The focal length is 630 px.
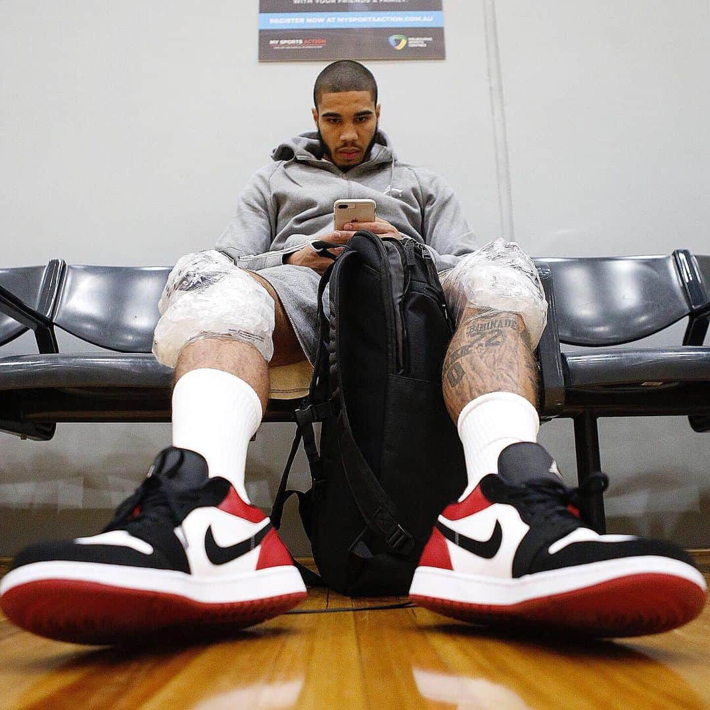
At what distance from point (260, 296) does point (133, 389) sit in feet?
1.41

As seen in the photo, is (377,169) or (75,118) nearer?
(377,169)

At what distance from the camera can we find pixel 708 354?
102 centimetres

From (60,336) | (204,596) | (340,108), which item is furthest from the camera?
(60,336)

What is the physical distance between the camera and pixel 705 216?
1809 mm

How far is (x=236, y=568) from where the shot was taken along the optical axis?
54 cm

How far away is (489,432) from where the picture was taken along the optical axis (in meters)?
0.64

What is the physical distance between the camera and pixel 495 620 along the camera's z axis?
0.53m

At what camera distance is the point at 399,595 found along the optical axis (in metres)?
0.87

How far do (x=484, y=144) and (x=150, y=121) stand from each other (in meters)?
0.95

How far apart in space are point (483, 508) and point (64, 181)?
164 cm

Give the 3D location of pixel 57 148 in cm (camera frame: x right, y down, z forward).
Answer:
(-84, -58, 179)

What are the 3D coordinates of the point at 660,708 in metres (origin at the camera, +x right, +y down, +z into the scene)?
(0.17, 0.19, 0.34)

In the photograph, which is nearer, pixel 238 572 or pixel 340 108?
pixel 238 572

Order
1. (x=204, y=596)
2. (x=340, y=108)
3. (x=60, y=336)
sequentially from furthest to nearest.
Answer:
(x=60, y=336) > (x=340, y=108) > (x=204, y=596)

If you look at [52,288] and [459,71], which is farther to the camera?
[459,71]

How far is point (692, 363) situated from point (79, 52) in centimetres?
180

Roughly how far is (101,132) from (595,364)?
1.50 meters

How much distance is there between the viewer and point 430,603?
22.4 inches

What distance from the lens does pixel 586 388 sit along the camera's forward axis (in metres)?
1.02

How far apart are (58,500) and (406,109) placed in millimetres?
1421

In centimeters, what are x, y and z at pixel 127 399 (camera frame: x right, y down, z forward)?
(-44, 9, 122)

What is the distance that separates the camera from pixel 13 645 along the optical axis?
53 centimetres
